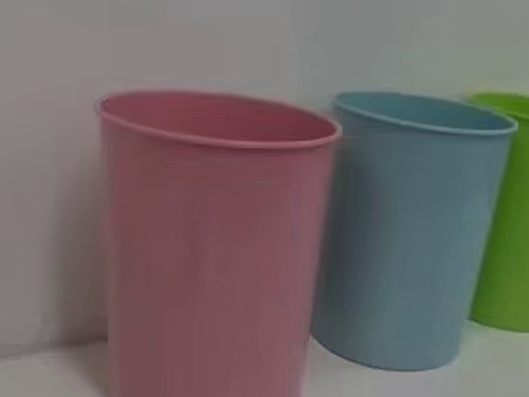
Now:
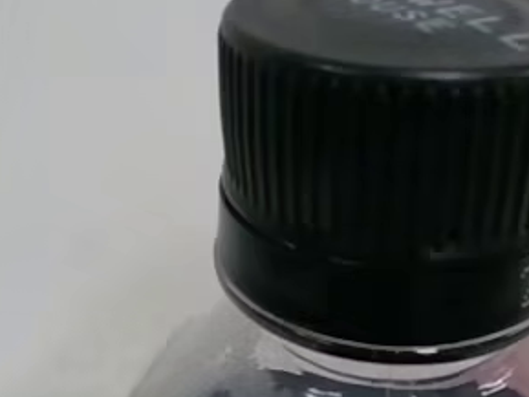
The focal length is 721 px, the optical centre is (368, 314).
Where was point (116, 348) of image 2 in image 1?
out of view
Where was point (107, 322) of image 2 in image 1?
out of view
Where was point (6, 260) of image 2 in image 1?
out of view
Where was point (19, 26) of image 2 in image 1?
out of view
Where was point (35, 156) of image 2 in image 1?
out of view
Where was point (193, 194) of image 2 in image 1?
out of view
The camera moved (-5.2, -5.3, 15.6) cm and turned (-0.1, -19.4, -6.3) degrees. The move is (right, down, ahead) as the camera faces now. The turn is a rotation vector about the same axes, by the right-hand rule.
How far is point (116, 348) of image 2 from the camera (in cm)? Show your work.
Same point in image 1: out of view, so can't triangulate
Depth by eye ≈ 44.5 cm
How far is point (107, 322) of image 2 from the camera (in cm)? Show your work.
Same point in image 1: out of view, so can't triangulate
Depth by eye ≈ 43.6 cm
